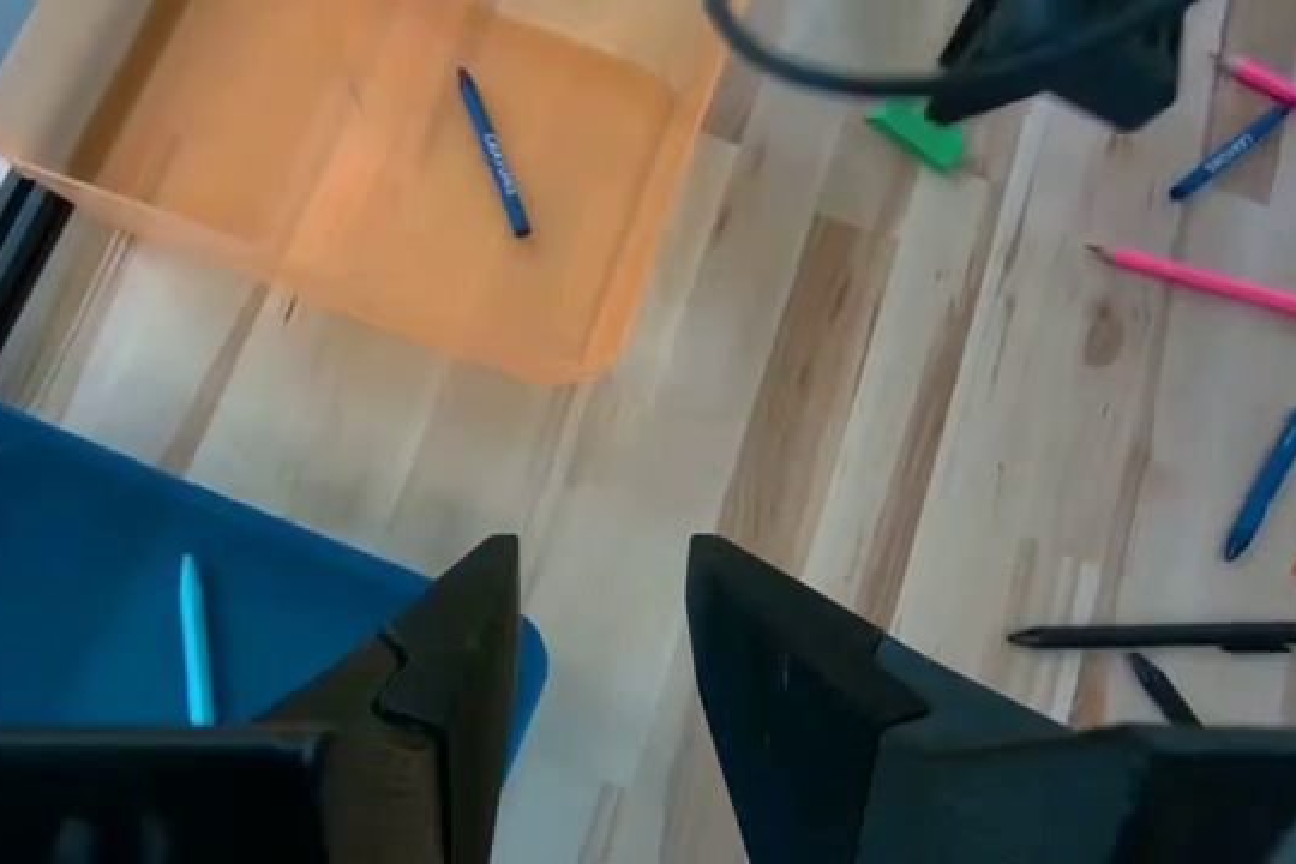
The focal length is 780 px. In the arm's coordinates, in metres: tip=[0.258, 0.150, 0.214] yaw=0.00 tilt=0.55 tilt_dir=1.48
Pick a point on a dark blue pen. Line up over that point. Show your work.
Dark blue pen: at (469, 85)
Going straight down, the gripper lands at: (540, 590)
Error right in the picture ~ -0.035 m
Error up in the picture ~ 0.236 m
Picture right, in the arm's axes = (cos(yaw), sin(yaw)) = (cos(0.00), sin(0.00)) = (1.000, 0.000)
Picture up, in the arm's axes = (-sin(yaw), cos(yaw)) = (0.000, 1.000)
Move = error right * picture right + error up * picture up = -0.035 * (1.000, 0.000) + 0.236 * (0.000, 1.000) = (-0.035, 0.236) m
Goal = tip + move = (0.258, 0.150) + (-0.035, 0.236) = (0.223, 0.386) m
Distance to move = sqrt((-0.035)**2 + 0.236**2) = 0.239 m
Lined up to begin with (within 0.02 m)? 0.239 >= 0.02, so no
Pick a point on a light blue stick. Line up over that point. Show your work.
Light blue stick: at (190, 589)
Going straight down, the gripper lands at: (540, 590)
Error right in the picture ~ -0.144 m
Error up in the picture ~ 0.000 m
Picture right, in the arm's axes = (cos(yaw), sin(yaw)) = (cos(0.00), sin(0.00)) = (1.000, 0.000)
Picture up, in the arm's axes = (-sin(yaw), cos(yaw)) = (0.000, 1.000)
Move = error right * picture right + error up * picture up = -0.144 * (1.000, 0.000) + 0.000 * (0.000, 1.000) = (-0.144, 0.000) m
Goal = tip + move = (0.258, 0.150) + (-0.144, 0.000) = (0.114, 0.150) m
Distance to move = sqrt((-0.144)**2 + 0.000**2) = 0.144 m
Lined up to begin with (within 0.02 m)? 0.144 >= 0.02, so no
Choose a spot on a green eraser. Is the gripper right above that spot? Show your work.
Green eraser: at (884, 118)
Going straight down, the gripper lands at: (540, 590)
Error right in the picture ~ 0.169 m
Error up in the picture ~ 0.228 m
Picture right, in the arm's axes = (cos(yaw), sin(yaw)) = (cos(0.00), sin(0.00)) = (1.000, 0.000)
Picture up, in the arm's axes = (-sin(yaw), cos(yaw)) = (0.000, 1.000)
Move = error right * picture right + error up * picture up = 0.169 * (1.000, 0.000) + 0.228 * (0.000, 1.000) = (0.169, 0.228) m
Goal = tip + move = (0.258, 0.150) + (0.169, 0.228) = (0.427, 0.378) m
Distance to move = sqrt(0.169**2 + 0.228**2) = 0.284 m
Lined up (within 0.02 m)? 0.284 >= 0.02, so no
